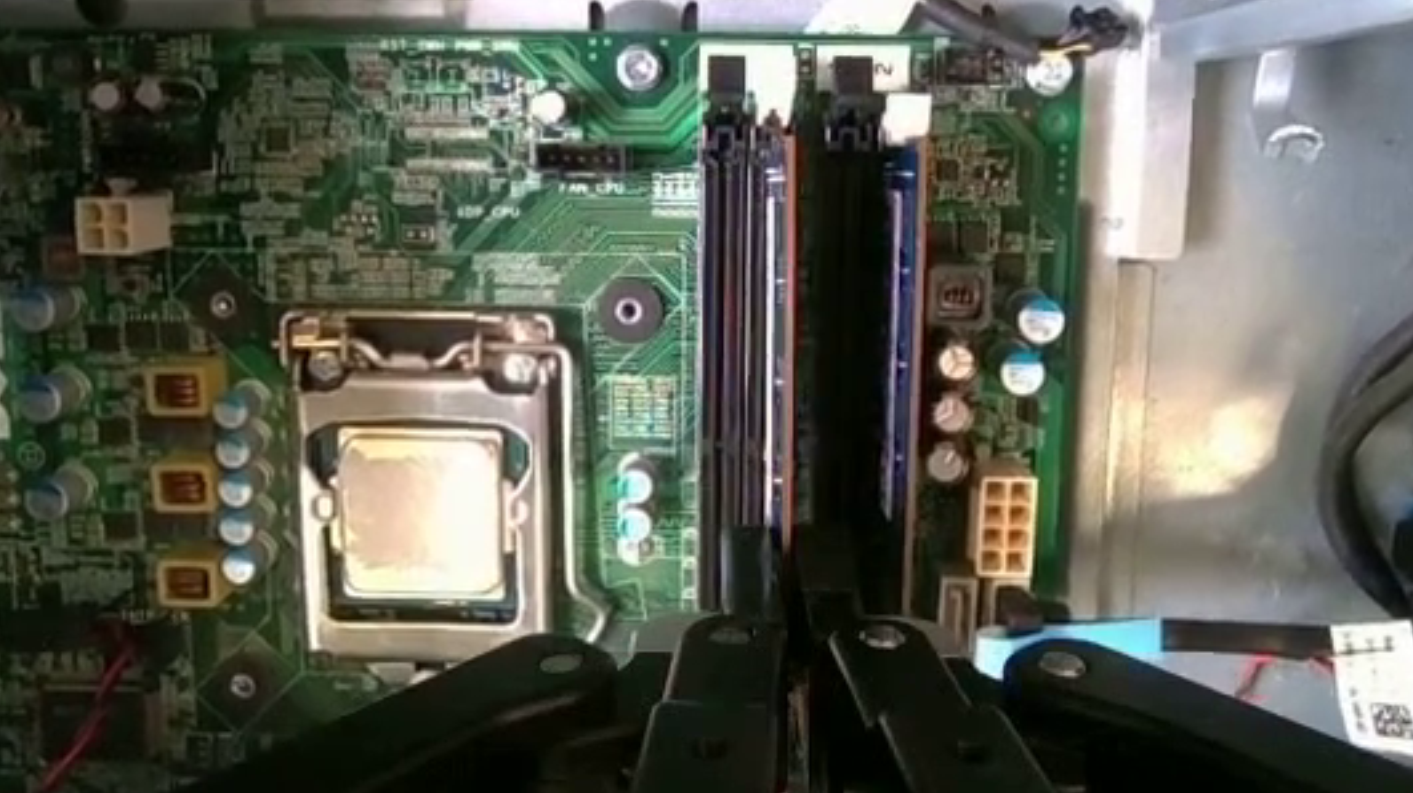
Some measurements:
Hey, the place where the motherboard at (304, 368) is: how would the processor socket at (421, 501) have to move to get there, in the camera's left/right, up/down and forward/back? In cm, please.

left 2.1, up 2.4, back 0.2

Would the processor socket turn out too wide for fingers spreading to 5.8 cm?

no

